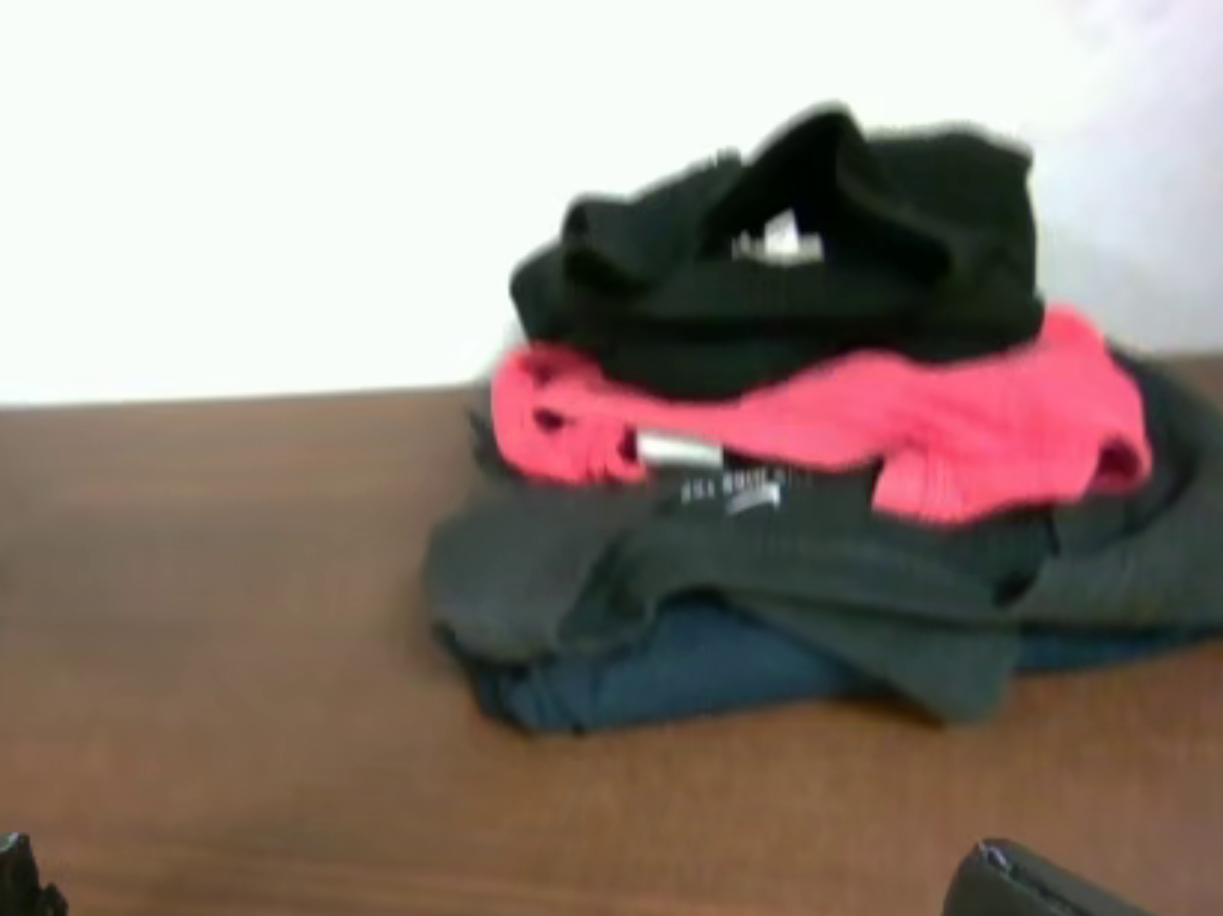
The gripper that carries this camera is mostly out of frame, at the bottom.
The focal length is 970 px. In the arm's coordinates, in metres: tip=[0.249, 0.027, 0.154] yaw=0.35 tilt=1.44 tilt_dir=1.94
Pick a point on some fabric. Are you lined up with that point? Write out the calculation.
Fabric: pixel (557, 563)
Going straight down, the gripper lands: below the image
Offset right in the image: about 0.008 m
Offset up in the image: about 0.212 m
Image right, in the arm's axes = (cos(yaw), sin(yaw)) = (cos(0.35), sin(0.35)) = (0.939, 0.343)
Image up, in the arm's axes = (-sin(yaw), cos(yaw)) = (-0.343, 0.939)
Move = offset right * image right + offset up * image up = 0.008 * (0.939, 0.343) + 0.212 * (-0.343, 0.939) = (-0.065, 0.202) m
Target = tip + move = (0.249, 0.027) + (-0.065, 0.202) = (0.184, 0.229) m
Distance to move = sqrt((-0.065)^2 + 0.202^2) = 0.212 m
Lined up (within 0.02 m)? 0.212 >= 0.02, so no
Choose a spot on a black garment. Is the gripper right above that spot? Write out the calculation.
Black garment: pixel (697, 322)
Going straight down, the gripper lands: below the image
Offset right in the image: about 0.064 m
Offset up in the image: about 0.263 m
Image right, in the arm's axes = (cos(yaw), sin(yaw)) = (cos(0.35), sin(0.35)) = (0.939, 0.343)
Image up, in the arm's axes = (-sin(yaw), cos(yaw)) = (-0.343, 0.939)
Move = offset right * image right + offset up * image up = 0.064 * (0.939, 0.343) + 0.263 * (-0.343, 0.939) = (-0.030, 0.269) m
Target = tip + move = (0.249, 0.027) + (-0.030, 0.269) = (0.219, 0.296) m
Distance to move = sqrt((-0.030)^2 + 0.269^2) = 0.271 m
Lined up (within 0.02 m)? 0.271 >= 0.02, so no
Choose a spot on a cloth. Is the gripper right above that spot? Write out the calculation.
Cloth: pixel (1010, 429)
Going straight down, the gripper lands: below the image
Offset right in the image: about 0.156 m
Offset up in the image: about 0.217 m
Image right, in the arm's axes = (cos(yaw), sin(yaw)) = (cos(0.35), sin(0.35)) = (0.939, 0.343)
Image up, in the arm's axes = (-sin(yaw), cos(yaw)) = (-0.343, 0.939)
Move = offset right * image right + offset up * image up = 0.156 * (0.939, 0.343) + 0.217 * (-0.343, 0.939) = (0.072, 0.257) m
Target = tip + move = (0.249, 0.027) + (0.072, 0.257) = (0.321, 0.284) m
Distance to move = sqrt(0.072^2 + 0.257^2) = 0.267 m
Lined up (within 0.02 m)? 0.267 >= 0.02, so no
